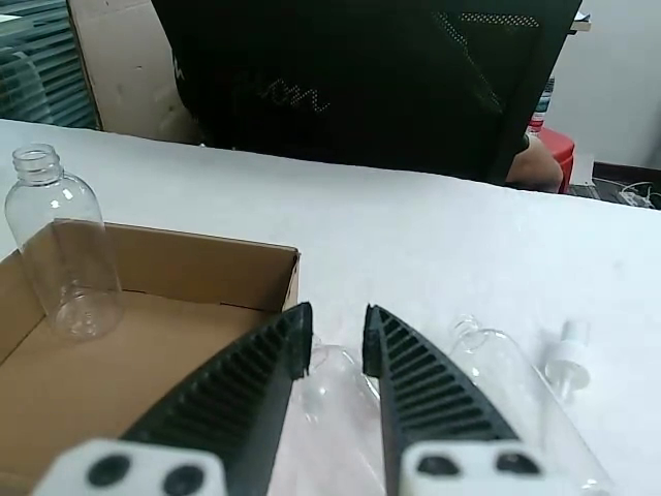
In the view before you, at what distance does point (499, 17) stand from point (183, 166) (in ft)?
1.115

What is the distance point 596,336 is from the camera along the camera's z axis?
1.015 ft

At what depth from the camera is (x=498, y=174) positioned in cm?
64.9

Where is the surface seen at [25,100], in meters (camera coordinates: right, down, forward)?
(-0.693, -0.325, 1.025)

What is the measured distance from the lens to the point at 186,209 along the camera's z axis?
1.271 feet

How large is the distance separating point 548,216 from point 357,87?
26.3 cm

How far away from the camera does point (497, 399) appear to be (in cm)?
26.2

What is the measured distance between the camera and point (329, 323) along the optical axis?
0.983 ft

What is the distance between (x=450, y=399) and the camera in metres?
0.094

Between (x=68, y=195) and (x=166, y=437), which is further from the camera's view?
(x=68, y=195)

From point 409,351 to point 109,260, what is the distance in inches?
8.38

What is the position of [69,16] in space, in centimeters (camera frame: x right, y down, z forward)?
(-62.5, -53.8, 107.6)

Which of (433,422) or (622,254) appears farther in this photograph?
(622,254)

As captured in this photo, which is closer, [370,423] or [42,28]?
[370,423]

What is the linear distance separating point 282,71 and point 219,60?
82 mm

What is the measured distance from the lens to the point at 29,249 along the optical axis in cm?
23.1

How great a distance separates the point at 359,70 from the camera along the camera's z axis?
1.733 feet

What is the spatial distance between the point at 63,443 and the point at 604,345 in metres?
0.315

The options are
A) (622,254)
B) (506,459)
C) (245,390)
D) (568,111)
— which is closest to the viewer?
(506,459)

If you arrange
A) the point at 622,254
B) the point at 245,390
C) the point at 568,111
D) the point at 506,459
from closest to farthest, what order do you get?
the point at 506,459 → the point at 245,390 → the point at 622,254 → the point at 568,111

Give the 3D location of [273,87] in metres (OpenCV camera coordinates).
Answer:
(-0.082, -0.198, 0.576)

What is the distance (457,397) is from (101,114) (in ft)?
4.497

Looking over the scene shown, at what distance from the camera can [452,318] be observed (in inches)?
12.28
